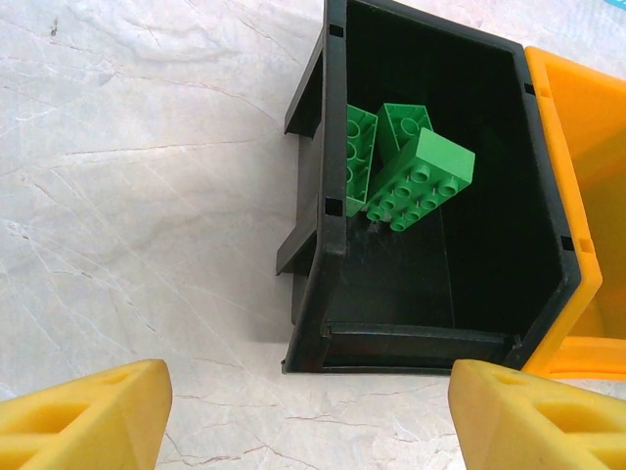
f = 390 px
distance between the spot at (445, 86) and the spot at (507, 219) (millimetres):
93
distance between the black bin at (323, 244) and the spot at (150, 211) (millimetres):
109
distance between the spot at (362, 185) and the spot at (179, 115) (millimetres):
114
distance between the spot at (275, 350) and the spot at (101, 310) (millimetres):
84
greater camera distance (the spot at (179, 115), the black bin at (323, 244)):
spot at (179, 115)
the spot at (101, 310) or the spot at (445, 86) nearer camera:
spot at (101, 310)
